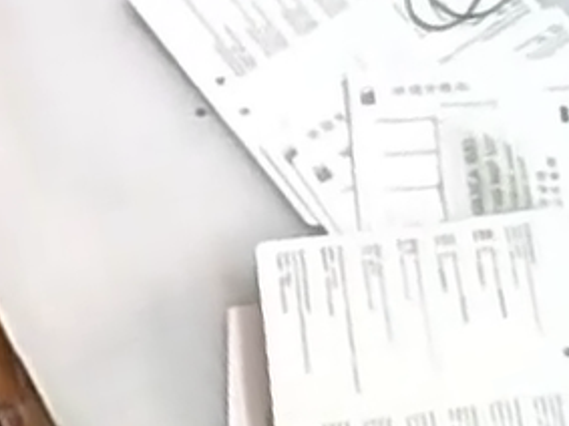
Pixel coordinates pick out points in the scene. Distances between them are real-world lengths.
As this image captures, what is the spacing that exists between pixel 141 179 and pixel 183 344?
5.7 centimetres

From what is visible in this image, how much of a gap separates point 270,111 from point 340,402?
101 mm

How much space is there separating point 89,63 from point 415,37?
0.10 meters

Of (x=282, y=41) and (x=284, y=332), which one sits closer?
(x=284, y=332)

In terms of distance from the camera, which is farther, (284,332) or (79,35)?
(79,35)

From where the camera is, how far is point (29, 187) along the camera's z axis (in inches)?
16.30

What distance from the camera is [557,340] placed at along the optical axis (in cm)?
37.1

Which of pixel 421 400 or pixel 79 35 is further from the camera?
pixel 79 35

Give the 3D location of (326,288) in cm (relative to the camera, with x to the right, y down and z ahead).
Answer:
(1.2, 2.2, 38.0)

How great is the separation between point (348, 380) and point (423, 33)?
122 millimetres

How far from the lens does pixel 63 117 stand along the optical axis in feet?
1.38

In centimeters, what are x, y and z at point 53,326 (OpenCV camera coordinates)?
(-6.7, 3.3, 39.3)

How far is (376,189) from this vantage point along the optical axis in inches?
15.91

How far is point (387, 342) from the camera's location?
0.37m

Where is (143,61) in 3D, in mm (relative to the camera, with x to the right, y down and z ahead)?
(-44, -48, 428)

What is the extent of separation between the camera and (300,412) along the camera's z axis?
0.36 m

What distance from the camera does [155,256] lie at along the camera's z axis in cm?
40.2

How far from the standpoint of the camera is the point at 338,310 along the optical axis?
1.239ft

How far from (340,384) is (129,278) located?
74 mm

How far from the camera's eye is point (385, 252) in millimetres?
383

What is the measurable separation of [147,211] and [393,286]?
0.08 m
